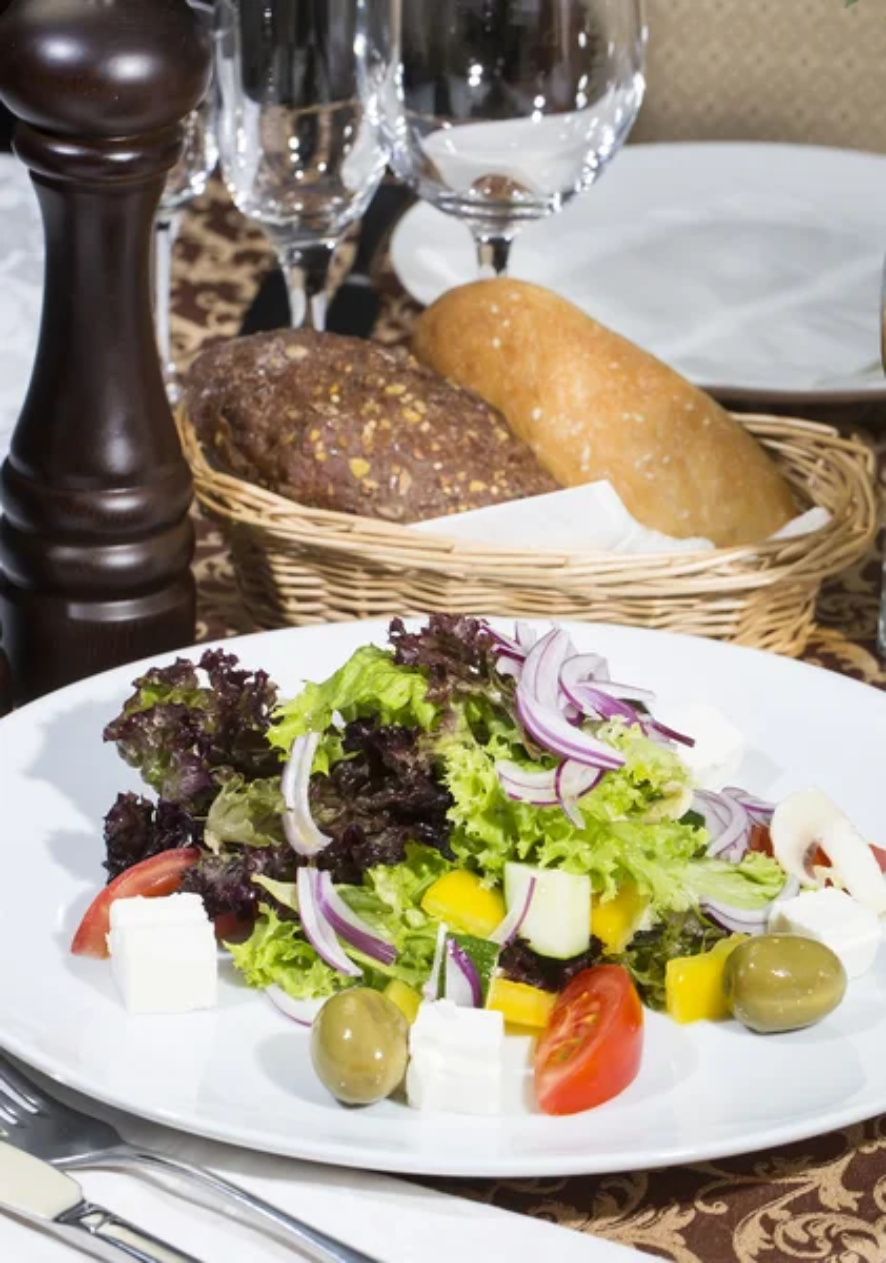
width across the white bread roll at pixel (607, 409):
5.7 cm.
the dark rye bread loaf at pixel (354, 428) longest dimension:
13.4 cm.
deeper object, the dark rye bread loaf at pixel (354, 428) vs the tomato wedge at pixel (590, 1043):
The dark rye bread loaf.
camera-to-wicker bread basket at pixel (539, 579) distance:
99.0 cm.
